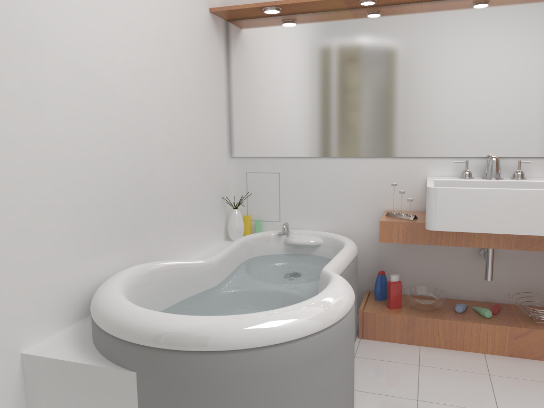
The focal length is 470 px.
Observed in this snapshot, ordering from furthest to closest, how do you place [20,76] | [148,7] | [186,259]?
[186,259] → [148,7] → [20,76]

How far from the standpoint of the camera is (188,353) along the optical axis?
1.38 meters

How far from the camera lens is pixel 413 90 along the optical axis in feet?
9.15

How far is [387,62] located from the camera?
2.81m

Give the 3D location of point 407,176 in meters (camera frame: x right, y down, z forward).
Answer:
(0.83, -0.17, 2.88)

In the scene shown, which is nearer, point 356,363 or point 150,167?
point 150,167

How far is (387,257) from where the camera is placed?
9.83 feet

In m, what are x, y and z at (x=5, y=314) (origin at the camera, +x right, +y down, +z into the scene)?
(-0.86, 0.36, 1.52)

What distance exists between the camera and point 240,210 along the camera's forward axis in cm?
327

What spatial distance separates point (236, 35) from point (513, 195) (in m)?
1.94

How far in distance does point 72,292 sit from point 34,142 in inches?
23.2

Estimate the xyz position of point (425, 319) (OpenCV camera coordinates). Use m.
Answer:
(0.85, 0.64, 2.62)

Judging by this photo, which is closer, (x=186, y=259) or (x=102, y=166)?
(x=102, y=166)

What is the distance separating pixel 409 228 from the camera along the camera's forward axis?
101 inches

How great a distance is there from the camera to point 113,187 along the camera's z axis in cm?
203

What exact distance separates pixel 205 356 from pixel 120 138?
3.63 ft

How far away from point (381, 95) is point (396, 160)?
0.40m

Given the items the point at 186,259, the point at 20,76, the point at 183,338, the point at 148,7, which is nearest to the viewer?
the point at 183,338

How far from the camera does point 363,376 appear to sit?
2.34 m

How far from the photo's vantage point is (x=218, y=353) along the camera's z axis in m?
1.38

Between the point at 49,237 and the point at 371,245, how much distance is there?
196cm

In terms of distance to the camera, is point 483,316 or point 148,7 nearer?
point 148,7

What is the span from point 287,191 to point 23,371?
1.92m
